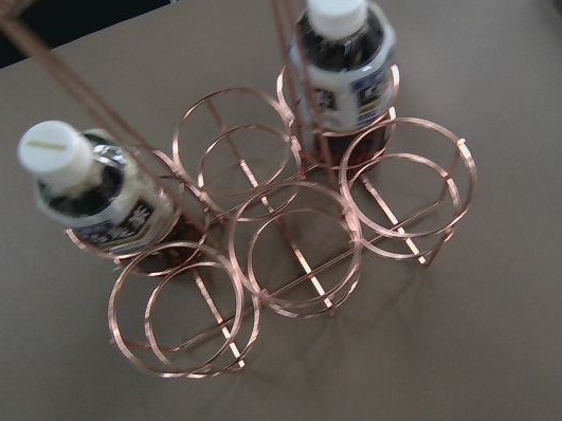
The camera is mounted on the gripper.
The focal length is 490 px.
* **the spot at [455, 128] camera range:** 42.2 centimeters
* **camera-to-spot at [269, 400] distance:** 38.2 centimeters
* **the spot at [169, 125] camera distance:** 46.7 centimeters
